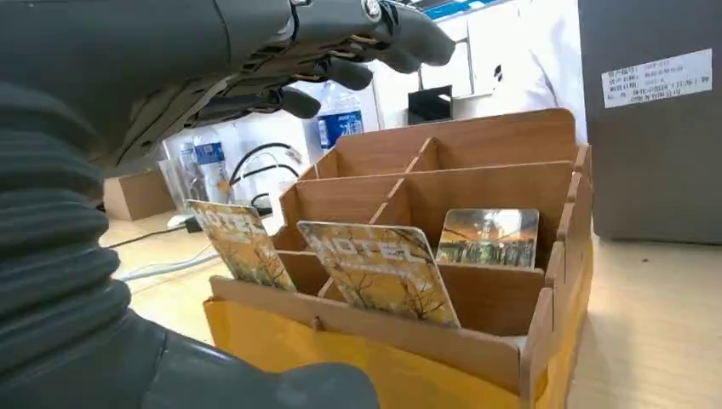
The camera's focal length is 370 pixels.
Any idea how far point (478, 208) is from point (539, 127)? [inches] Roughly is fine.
2 inches

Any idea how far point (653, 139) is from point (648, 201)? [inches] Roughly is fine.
2 inches

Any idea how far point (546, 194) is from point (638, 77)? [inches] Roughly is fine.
6 inches

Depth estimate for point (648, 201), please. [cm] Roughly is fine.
29 centimeters

